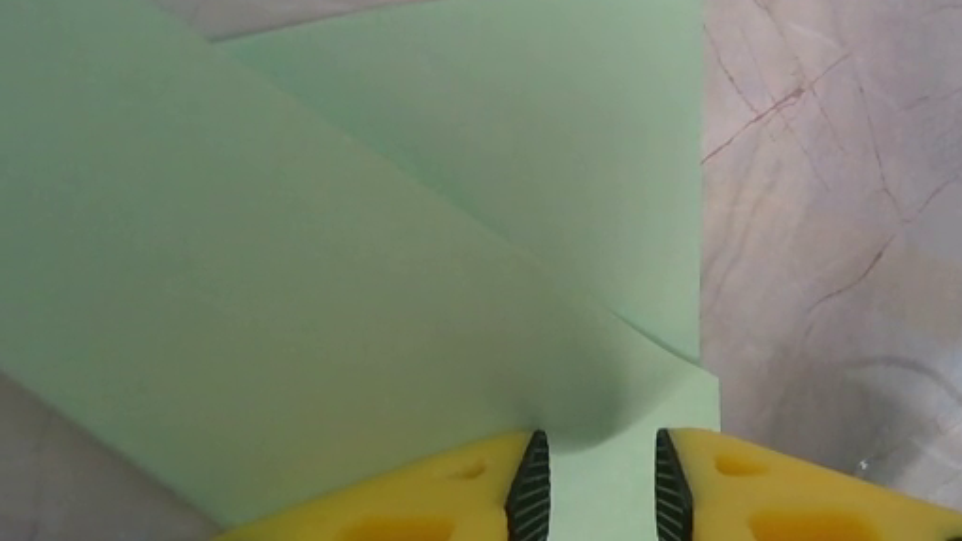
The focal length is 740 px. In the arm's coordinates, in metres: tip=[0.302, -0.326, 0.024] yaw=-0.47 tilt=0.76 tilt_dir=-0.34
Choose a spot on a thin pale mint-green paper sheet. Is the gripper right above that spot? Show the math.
Thin pale mint-green paper sheet: pixel (259, 310)
Spot straight below the gripper: (563, 440)
Error right in the picture ≈ -0.034 m
Error up in the picture ≈ 0.033 m
Picture right, in the arm's axes = (cos(yaw), sin(yaw)) = (cos(-0.47), sin(-0.47)) = (0.892, -0.453)
Picture up, in the arm's axes = (-sin(yaw), cos(yaw)) = (0.453, 0.892)
Move = error right * picture right + error up * picture up = -0.034 * (0.892, -0.453) + 0.033 * (0.453, 0.892) = (-0.015, 0.045) m
Goal = tip + move = (0.302, -0.326) + (-0.015, 0.045) = (0.287, -0.281) m
Length of the move = sqrt((-0.015)^2 + 0.045^2) = 0.047 m
Lined up (within 0.02 m)? 0.047 >= 0.02, so no
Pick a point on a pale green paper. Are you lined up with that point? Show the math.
Pale green paper: pixel (540, 102)
Spot straight below the gripper: (563, 440)
Error right in the picture ≈ -0.003 m
Error up in the picture ≈ 0.046 m
Picture right, in the arm's axes = (cos(yaw), sin(yaw)) = (cos(-0.47), sin(-0.47)) = (0.892, -0.453)
Picture up, in the arm's axes = (-sin(yaw), cos(yaw)) = (0.453, 0.892)
Move = error right * picture right + error up * picture up = -0.003 * (0.892, -0.453) + 0.046 * (0.453, 0.892) = (0.018, 0.042) m
Goal = tip + move = (0.302, -0.326) + (0.018, 0.042) = (0.320, -0.284) m
Length of the move = sqrt(0.018^2 + 0.042^2) = 0.046 m
Lined up (within 0.02 m)? 0.046 >= 0.02, so no
